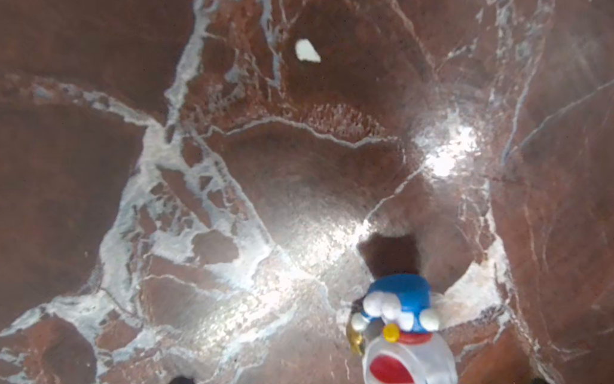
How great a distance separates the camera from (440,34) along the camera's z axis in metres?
0.11

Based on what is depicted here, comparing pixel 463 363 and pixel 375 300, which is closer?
pixel 375 300

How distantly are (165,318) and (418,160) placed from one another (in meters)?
0.10

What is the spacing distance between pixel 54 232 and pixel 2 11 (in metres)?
0.06

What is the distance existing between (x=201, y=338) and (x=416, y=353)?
7.5 centimetres

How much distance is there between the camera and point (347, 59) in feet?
0.37

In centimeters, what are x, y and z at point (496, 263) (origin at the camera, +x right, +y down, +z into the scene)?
(6.6, 2.3, 13.6)

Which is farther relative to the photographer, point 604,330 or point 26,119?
point 604,330

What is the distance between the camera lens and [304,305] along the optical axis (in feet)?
0.47

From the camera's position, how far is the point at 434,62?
112 millimetres

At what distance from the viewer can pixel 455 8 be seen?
10.6 centimetres

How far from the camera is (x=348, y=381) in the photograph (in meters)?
0.16

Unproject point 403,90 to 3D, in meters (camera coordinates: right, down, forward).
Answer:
(0.029, -0.028, 0.115)

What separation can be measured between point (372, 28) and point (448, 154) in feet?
0.14

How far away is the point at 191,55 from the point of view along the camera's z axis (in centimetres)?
11.5

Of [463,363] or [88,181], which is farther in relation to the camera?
[463,363]

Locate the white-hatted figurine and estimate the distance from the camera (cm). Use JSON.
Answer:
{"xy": [408, 363], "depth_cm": 12.2}

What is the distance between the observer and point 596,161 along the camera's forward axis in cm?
12.1
